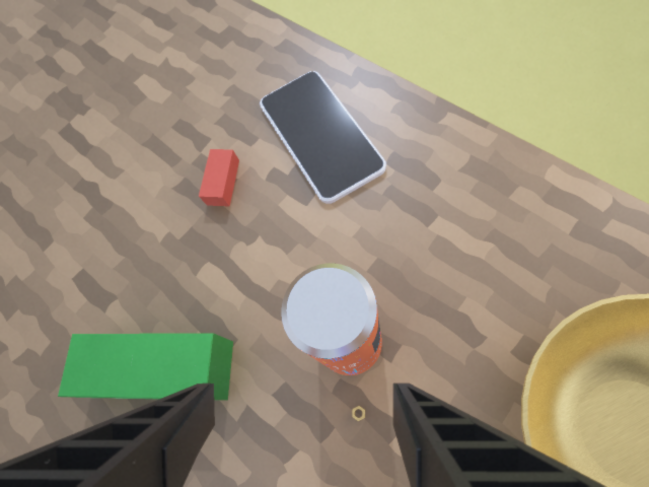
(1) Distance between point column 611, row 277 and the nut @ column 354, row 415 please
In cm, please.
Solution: 23.4 centimeters
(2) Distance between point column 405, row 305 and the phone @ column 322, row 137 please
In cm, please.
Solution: 18.4 centimeters
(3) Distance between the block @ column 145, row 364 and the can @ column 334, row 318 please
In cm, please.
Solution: 18.0 centimeters
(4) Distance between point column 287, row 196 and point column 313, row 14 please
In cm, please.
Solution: 128.9 centimeters
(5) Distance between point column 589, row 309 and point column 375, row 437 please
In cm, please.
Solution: 17.8 centimeters
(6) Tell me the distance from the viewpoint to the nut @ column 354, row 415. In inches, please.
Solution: 12.8 inches
